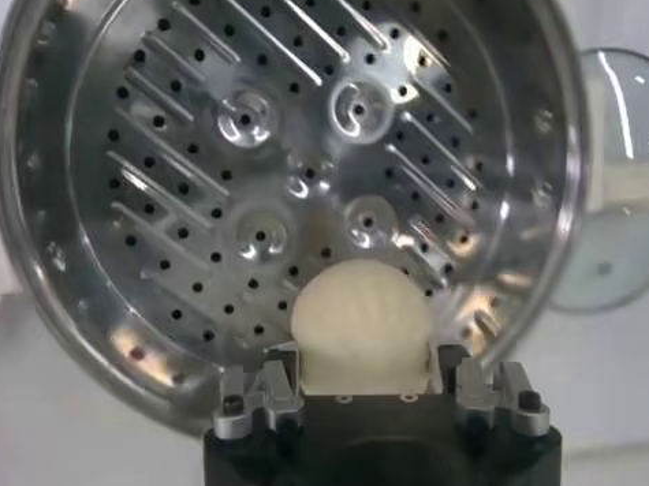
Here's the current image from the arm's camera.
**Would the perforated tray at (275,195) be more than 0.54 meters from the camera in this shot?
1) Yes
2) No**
2

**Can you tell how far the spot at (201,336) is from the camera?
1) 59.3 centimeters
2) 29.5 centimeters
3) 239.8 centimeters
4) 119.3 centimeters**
2

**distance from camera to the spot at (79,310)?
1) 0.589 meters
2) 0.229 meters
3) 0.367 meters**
2

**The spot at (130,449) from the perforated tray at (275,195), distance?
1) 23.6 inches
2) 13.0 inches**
2

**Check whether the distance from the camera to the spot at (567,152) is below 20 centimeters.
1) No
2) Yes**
1

